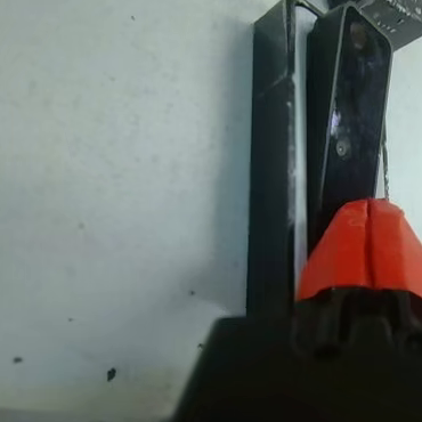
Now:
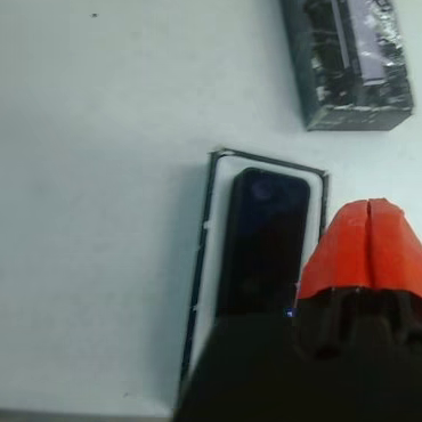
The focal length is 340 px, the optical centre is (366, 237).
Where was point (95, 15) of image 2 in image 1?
out of view
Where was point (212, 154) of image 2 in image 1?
out of view
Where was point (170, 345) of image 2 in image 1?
[233, 235]
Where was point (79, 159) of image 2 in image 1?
out of view
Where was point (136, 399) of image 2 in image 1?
[201, 302]
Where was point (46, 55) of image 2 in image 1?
out of view
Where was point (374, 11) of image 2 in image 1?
out of view
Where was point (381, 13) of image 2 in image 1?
out of view
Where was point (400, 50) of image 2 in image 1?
out of view
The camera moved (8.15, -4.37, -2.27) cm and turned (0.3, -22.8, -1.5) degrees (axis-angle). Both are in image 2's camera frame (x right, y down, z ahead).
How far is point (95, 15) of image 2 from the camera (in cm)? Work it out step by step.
In image 1: out of view, so can't triangulate
Depth ≈ 13.9 cm
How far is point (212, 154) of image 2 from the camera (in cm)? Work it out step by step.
In image 1: out of view, so can't triangulate
Depth ≈ 13.3 cm
